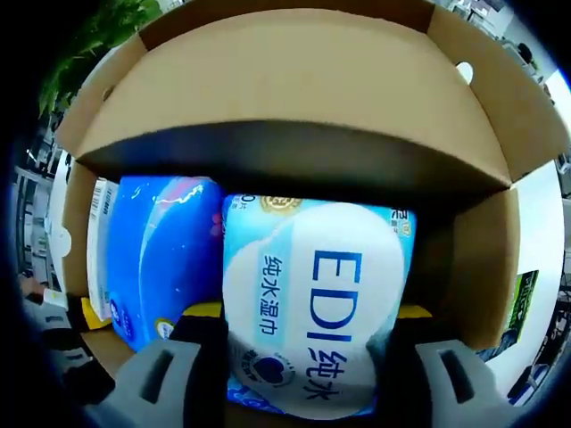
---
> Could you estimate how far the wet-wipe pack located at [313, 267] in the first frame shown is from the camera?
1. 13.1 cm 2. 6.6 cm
2
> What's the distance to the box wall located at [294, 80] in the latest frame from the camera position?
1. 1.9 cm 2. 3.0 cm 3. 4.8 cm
3
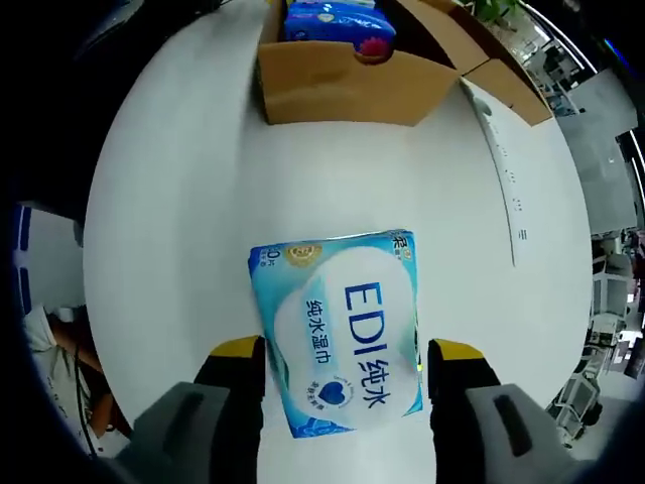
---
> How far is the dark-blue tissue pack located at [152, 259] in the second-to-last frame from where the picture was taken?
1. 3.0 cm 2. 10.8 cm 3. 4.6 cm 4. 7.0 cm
4
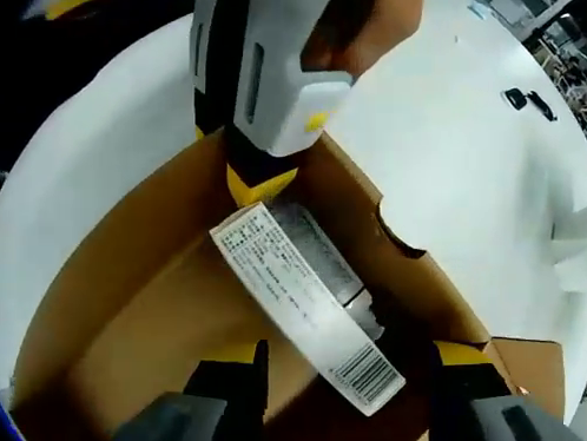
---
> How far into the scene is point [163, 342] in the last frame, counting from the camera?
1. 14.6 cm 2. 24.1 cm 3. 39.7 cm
1
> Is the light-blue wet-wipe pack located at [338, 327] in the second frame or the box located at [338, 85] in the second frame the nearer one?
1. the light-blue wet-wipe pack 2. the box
1
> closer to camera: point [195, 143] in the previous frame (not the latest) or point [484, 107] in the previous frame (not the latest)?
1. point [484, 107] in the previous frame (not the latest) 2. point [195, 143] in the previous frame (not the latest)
2
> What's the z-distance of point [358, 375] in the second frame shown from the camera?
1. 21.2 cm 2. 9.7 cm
2
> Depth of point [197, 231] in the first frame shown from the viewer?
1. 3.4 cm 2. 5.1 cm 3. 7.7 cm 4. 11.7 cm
3
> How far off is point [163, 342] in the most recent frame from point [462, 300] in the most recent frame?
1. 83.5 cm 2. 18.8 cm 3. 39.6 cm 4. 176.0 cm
2
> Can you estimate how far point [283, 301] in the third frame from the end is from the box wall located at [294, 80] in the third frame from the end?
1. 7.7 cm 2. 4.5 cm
1
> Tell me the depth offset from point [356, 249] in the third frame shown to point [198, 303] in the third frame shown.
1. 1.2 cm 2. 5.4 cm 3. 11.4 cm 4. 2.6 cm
4
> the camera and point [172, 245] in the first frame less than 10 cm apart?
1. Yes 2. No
1
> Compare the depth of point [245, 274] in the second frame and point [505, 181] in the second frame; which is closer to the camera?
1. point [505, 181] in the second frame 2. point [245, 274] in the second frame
2
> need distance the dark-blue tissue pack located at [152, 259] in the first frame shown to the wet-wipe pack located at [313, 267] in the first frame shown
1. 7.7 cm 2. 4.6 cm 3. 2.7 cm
1
